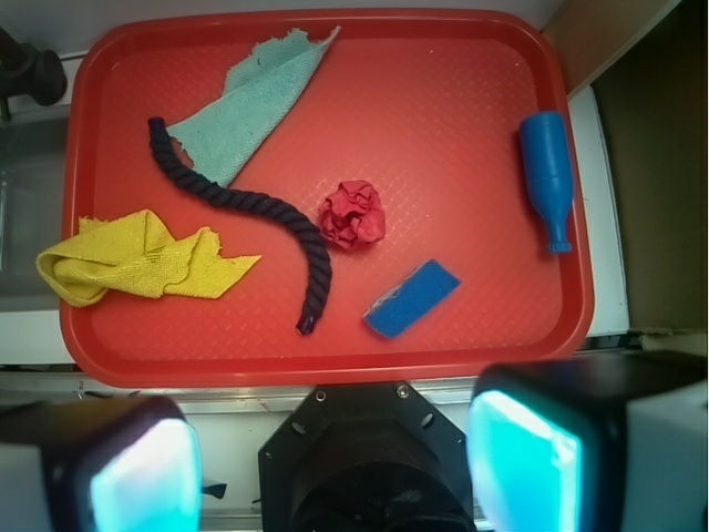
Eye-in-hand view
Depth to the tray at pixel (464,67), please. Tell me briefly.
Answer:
From the viewpoint of this photo, the tray at pixel (464,67) is 301 mm away.
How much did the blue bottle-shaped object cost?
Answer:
I can't tell its price from the photo.
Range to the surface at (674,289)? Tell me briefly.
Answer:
The surface at (674,289) sits 248 mm from the camera.
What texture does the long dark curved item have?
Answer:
Twisted, rope-like strands
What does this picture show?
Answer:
A red tray holds a green cloth, a yellow cloth, a dark rope, a crumpled red ball, a blue block and a blue bottle-shaped object, with a gripper at the bottom of the view.
